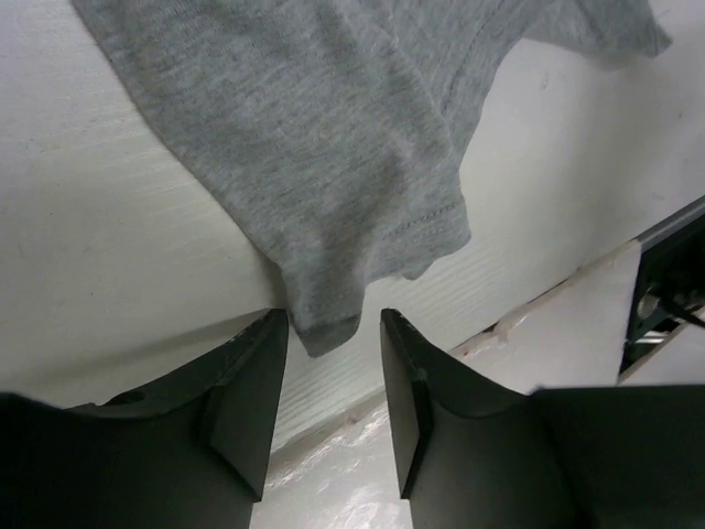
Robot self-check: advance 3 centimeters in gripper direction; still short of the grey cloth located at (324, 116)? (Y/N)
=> Y
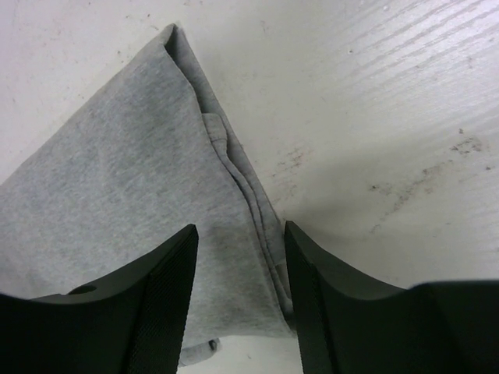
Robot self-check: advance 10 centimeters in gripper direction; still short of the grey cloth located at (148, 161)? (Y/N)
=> N
